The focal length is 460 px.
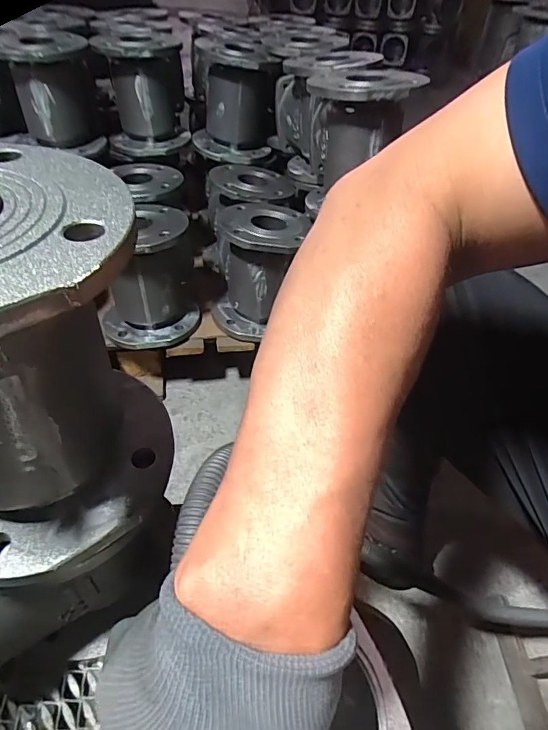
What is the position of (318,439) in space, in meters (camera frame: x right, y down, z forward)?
(0.018, 0.030, 0.186)

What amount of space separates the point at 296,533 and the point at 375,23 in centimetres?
229.8

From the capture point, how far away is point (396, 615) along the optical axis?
66.6 centimetres

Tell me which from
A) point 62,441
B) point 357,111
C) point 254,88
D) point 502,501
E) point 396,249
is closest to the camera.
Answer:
point 396,249

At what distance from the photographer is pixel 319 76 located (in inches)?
28.30

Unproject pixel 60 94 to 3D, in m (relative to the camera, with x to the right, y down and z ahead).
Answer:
(-0.383, -0.486, 0.822)

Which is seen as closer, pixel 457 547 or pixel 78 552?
pixel 78 552

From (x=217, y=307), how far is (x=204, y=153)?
1.127 feet

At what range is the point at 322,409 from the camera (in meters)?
0.191

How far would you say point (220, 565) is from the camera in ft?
0.555

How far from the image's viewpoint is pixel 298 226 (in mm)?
809

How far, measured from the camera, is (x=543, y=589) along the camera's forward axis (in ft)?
2.317

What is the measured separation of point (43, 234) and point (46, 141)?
879 millimetres

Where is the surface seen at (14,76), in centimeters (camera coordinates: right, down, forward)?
(-46.6, -51.9, 82.2)

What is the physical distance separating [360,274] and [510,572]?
0.716 metres

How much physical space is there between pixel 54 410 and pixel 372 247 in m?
0.185

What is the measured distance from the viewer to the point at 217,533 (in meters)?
0.181

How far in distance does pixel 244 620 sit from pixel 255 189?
859 mm

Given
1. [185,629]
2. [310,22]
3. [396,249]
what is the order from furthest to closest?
[310,22], [396,249], [185,629]

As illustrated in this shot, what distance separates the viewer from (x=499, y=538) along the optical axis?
2.459 feet

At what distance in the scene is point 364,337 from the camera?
0.650 feet

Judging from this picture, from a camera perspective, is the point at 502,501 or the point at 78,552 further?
the point at 502,501

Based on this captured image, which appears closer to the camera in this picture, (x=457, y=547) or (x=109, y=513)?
(x=109, y=513)
